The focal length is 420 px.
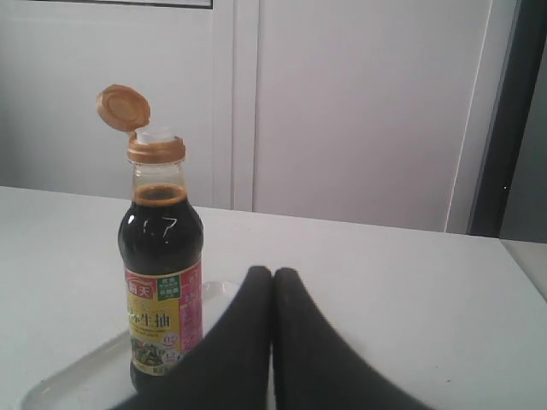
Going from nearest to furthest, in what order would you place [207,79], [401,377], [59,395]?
[59,395]
[401,377]
[207,79]

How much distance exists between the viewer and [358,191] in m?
1.19

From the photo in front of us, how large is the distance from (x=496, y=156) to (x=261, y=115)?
607 millimetres

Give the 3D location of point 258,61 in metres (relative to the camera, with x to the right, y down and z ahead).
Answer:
(-0.037, -0.332, 1.122)

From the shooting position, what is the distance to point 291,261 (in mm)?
624

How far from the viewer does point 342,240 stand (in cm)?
69.9

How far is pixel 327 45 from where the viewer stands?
1.08m

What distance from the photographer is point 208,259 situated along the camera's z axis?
622mm

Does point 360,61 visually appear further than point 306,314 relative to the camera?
Yes

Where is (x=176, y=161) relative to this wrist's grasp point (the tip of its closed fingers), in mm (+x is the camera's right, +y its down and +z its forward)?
(-70, -51, 190)

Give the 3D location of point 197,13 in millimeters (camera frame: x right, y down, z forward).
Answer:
(-195, -454, 1109)

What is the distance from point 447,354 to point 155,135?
0.37 m

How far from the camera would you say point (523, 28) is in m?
0.96

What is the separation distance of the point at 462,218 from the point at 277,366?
1.19 m

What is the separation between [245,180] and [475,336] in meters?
0.84

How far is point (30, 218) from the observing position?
2.396 feet

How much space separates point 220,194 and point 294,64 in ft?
1.43

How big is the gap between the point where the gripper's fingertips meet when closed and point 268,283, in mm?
18

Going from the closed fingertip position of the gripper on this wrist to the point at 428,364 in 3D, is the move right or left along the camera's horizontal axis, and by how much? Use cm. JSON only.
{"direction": "right", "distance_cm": 16.1}

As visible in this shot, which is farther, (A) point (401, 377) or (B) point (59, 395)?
(A) point (401, 377)

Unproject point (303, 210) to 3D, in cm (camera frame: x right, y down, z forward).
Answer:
(9.3, 7.0, 123.9)

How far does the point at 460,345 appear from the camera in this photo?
1.526 feet

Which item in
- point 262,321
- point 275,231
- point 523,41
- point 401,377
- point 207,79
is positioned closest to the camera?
point 262,321

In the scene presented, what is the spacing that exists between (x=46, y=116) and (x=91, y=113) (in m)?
0.15

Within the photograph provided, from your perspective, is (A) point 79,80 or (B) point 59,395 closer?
(B) point 59,395

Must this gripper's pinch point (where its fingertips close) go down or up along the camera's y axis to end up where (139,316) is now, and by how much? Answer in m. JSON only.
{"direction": "down", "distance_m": 0.072}

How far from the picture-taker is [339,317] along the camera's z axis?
50.2 cm
